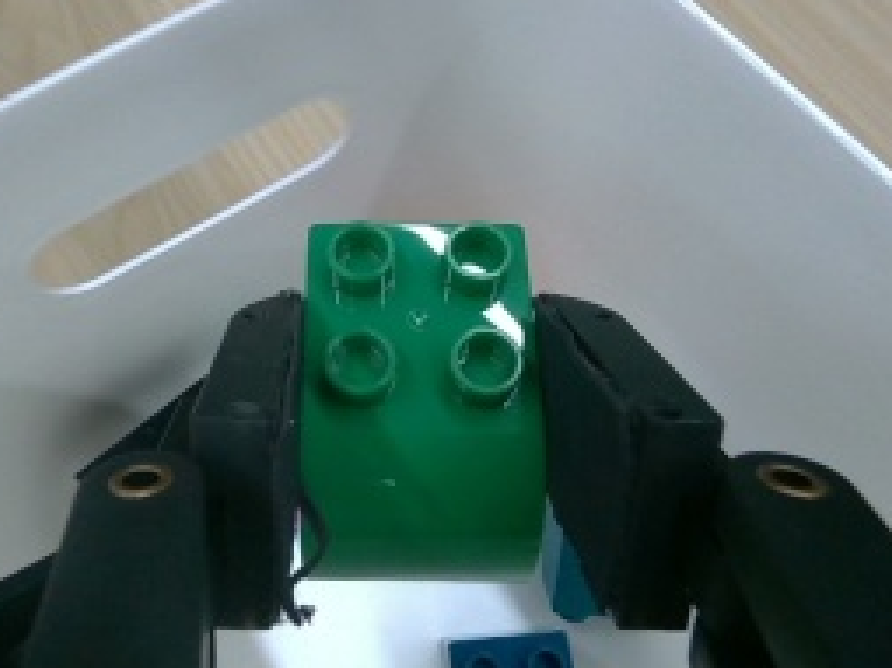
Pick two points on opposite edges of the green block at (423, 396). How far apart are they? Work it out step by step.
Physical size ~ 4.4 cm
Opposite edges: (423, 225), (423, 575)
Size in the image = 575 - 225 = 350 px
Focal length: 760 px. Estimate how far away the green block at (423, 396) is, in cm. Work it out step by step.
Distance from the camera = focal length * physical size / size in the image = 760 * 4.4 / 350 = 9.6 cm
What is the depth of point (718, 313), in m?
0.170
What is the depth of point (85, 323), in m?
0.194
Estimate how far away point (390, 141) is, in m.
0.202
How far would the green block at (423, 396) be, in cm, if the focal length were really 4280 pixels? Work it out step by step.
Distance from the camera = focal length * physical size / size in the image = 4280 * 4.4 / 350 = 53.8 cm
